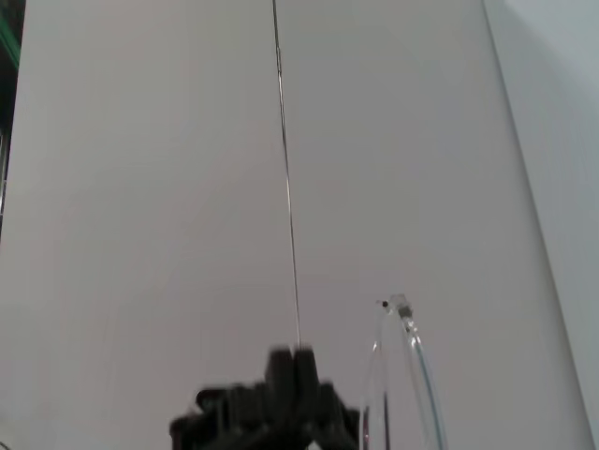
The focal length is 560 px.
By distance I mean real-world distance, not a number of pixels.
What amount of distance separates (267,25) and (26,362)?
1.872 feet

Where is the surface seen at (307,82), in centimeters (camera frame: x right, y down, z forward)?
(0.3, -20.9, 82.6)

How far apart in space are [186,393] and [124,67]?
45.9cm

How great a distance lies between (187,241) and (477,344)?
1.358 feet

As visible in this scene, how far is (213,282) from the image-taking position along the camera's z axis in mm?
756

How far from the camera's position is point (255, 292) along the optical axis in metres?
0.76

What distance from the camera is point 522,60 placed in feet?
2.58

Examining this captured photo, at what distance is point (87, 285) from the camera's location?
2.427ft

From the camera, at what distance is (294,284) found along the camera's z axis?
76.6 centimetres

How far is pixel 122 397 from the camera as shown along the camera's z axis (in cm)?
70.3

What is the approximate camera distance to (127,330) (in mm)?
728

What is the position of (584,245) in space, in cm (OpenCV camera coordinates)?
(34.5, 2.3, 70.8)

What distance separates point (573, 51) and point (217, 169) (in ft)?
1.55

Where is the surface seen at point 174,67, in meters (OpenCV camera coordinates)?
(-0.189, -0.229, 0.823)

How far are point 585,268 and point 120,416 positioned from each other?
601 millimetres

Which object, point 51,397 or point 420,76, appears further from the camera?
point 420,76

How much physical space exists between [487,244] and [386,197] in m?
0.16

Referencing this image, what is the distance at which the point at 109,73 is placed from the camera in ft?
2.66

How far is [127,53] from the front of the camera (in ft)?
2.69
